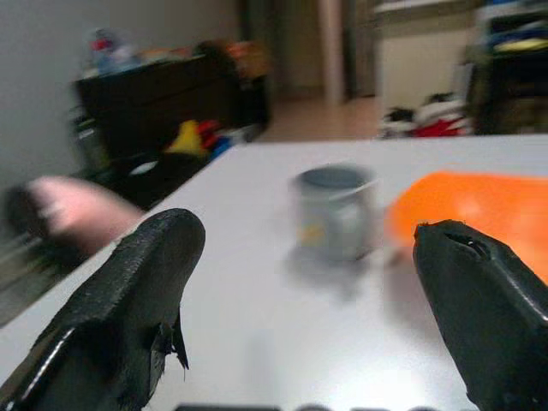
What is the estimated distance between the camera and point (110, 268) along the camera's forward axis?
2.67 inches

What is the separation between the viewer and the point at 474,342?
0.072 meters

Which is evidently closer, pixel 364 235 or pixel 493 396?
pixel 493 396

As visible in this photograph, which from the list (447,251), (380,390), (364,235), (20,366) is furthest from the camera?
(364,235)

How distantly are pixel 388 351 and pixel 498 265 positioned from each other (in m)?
0.215

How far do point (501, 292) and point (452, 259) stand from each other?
0.051 ft

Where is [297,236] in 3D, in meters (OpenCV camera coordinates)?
(0.023, 0.037, 0.404)

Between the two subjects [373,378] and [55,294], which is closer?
[373,378]

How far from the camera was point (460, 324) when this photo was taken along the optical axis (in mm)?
77

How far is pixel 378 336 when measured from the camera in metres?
0.272

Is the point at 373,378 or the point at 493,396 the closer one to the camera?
the point at 493,396

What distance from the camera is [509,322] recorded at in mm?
65

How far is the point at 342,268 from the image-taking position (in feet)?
1.137

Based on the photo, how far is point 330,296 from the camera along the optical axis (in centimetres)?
31.6

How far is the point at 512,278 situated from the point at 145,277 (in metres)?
0.070

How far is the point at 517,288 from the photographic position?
65 millimetres

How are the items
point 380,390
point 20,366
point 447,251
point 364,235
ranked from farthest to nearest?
point 364,235, point 380,390, point 447,251, point 20,366

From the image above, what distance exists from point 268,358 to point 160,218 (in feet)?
0.709

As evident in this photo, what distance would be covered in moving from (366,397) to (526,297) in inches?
7.85

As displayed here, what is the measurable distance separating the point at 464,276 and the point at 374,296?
245 mm

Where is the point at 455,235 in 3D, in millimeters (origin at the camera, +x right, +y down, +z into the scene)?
(42, 7, 82)

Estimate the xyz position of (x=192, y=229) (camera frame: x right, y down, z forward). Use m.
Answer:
(-0.022, 0.006, 0.092)

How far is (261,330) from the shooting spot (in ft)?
0.951
